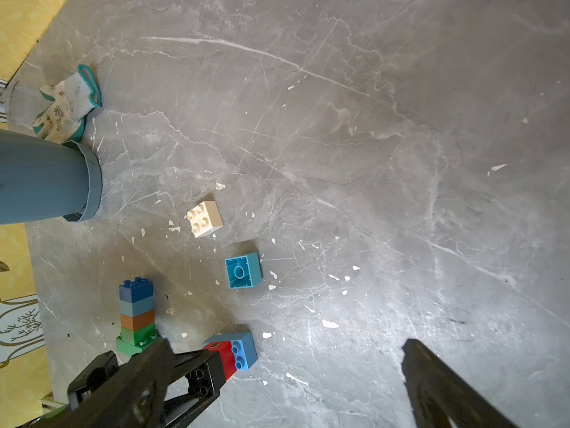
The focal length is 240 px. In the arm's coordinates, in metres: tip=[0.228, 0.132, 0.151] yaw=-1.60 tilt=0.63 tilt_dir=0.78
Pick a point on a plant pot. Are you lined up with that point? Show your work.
Plant pot: pixel (44, 177)
Where the gripper would land, going straight down: (358, 266)
Error right in the picture: about -0.434 m
Error up in the picture: about 0.089 m
Picture right, in the arm's axes = (cos(yaw), sin(yaw)) = (cos(-1.60), sin(-1.60)) = (-0.029, -1.000)
Picture up, in the arm's axes = (-sin(yaw), cos(yaw)) = (1.000, -0.029)
Move = error right * picture right + error up * picture up = -0.434 * (-0.029, -1.000) + 0.089 * (1.000, -0.029) = (0.102, 0.431) m
New position = tip + move = (0.228, 0.132) + (0.102, 0.431) = (0.330, 0.563) m
Length of the move = sqrt(0.102^2 + 0.431^2) = 0.443 m
Lined up (within 0.02 m)? 0.443 >= 0.02, so no
